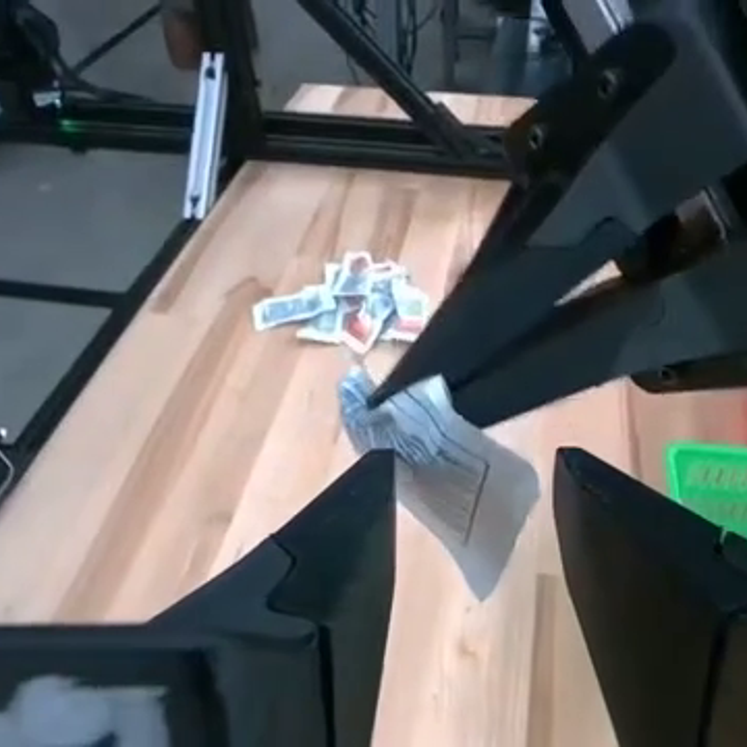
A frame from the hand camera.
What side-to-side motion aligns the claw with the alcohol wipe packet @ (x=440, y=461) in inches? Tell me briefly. Best guess: 0.3 inches to the left.
